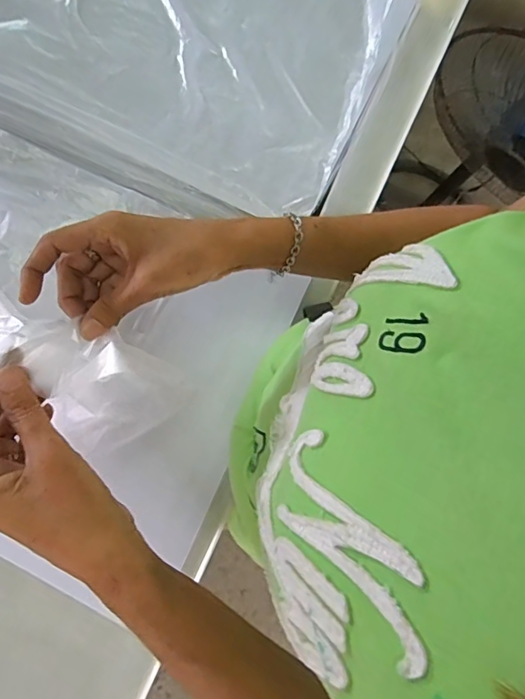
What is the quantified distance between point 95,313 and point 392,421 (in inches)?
7.79

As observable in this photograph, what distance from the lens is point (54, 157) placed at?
511mm

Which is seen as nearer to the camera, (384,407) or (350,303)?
(384,407)

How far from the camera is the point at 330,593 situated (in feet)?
0.756

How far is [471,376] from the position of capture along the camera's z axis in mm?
213

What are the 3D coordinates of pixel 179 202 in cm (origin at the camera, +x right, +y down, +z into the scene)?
(-9.2, -16.4, 52.1)

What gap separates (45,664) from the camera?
1.588 feet

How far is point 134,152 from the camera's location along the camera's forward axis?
19.93 inches

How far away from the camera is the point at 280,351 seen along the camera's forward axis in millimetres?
460

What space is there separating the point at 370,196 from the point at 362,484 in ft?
1.396

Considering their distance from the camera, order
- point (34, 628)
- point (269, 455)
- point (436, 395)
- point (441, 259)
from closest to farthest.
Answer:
point (436, 395)
point (441, 259)
point (269, 455)
point (34, 628)

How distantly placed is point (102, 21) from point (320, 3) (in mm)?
275

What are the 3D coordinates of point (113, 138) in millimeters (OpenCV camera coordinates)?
(-165, -235, 502)

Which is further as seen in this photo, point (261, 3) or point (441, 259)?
point (261, 3)

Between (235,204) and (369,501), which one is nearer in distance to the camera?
(369,501)

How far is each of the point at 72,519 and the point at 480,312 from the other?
0.716 feet

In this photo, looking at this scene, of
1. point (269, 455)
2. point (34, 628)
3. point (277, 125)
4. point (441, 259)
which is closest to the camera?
point (441, 259)

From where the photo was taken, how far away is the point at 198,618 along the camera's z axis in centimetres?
29.7

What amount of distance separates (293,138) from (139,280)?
32.9 centimetres

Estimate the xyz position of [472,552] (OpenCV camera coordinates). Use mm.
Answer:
(72, 69, 193)

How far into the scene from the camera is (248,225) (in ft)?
1.059

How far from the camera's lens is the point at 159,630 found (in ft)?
0.891

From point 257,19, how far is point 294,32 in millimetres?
50
